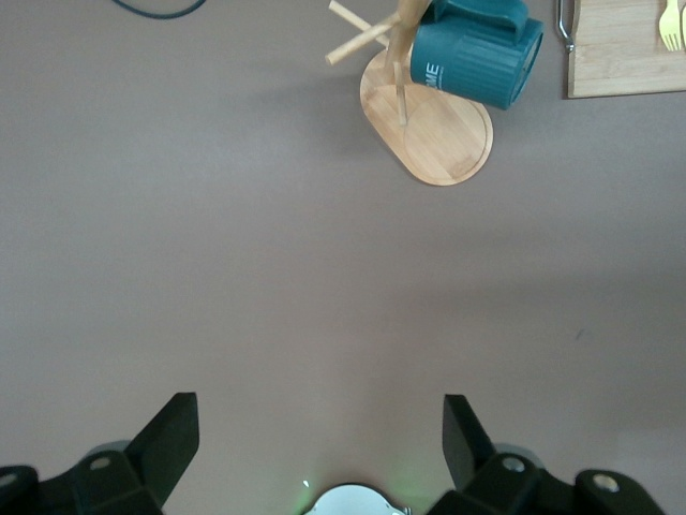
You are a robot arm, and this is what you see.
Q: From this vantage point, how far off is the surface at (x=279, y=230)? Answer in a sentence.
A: The surface at (x=279, y=230) lies at roughly 642 mm from the camera.
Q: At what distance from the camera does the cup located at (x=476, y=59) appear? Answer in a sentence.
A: Looking through the camera, the cup located at (x=476, y=59) is about 359 mm away.
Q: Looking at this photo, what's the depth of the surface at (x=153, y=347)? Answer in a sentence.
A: As far as I can tell, the surface at (x=153, y=347) is 683 mm from the camera.
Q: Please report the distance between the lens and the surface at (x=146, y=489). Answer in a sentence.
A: The camera depth at the surface at (x=146, y=489) is 88 mm.
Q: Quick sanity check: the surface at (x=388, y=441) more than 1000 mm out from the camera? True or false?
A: false
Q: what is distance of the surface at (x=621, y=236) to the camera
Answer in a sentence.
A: Relative to the camera, the surface at (x=621, y=236) sits at a depth of 628 mm.
